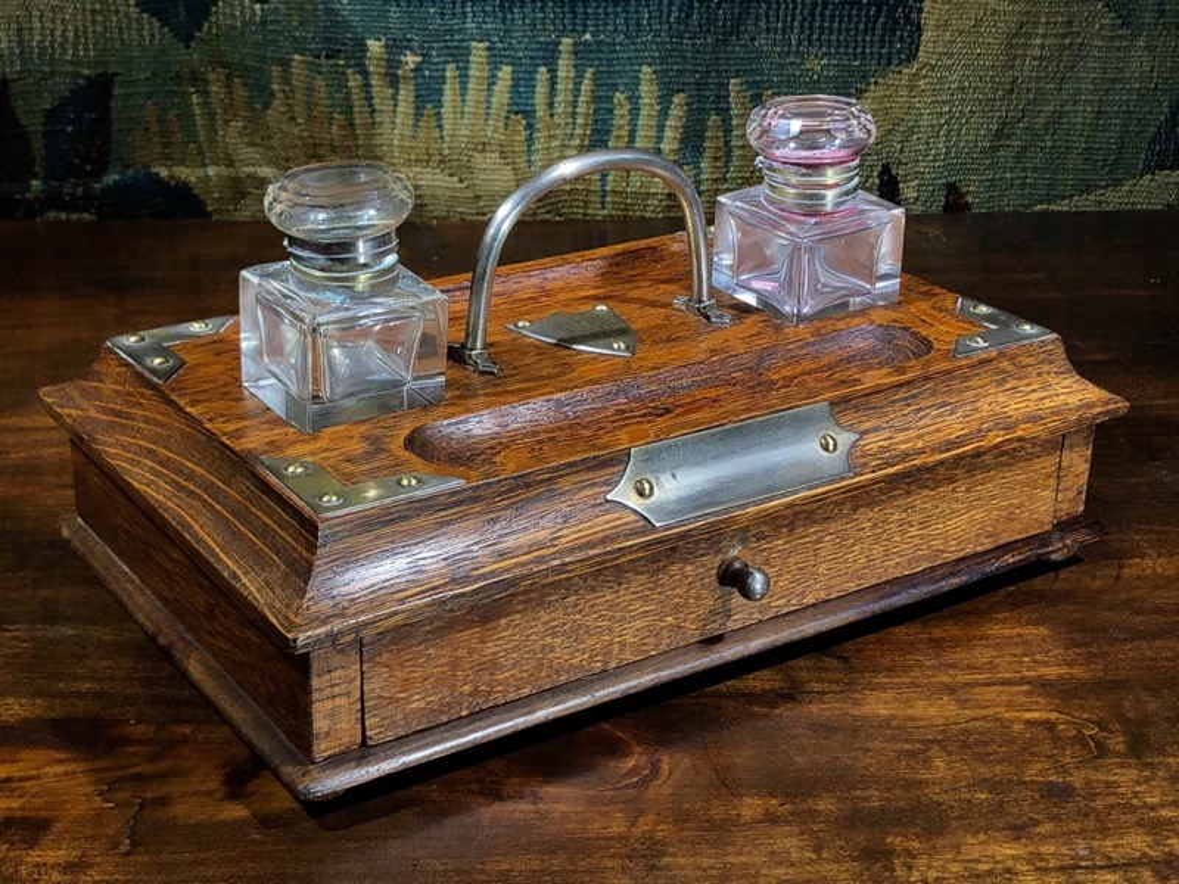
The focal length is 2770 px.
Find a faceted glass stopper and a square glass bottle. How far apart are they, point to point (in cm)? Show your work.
Faceted glass stopper: pixel (339, 201), depth ≈ 80.4 cm
Square glass bottle: pixel (341, 304), depth ≈ 81.0 cm
Gap across the image ≈ 3.0 cm
Depth gap = 81.0 - 80.4 = 0.6 cm
Distance = √(gap across the image² + depth gap²) = √(3.0² + 0.6²) = 3.1 cm
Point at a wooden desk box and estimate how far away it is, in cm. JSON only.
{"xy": [537, 517], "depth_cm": 78.9}
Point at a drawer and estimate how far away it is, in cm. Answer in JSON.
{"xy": [691, 585], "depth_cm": 82.0}
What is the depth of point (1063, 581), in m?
0.90
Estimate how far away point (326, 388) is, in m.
0.81
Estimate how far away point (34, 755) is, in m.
0.79
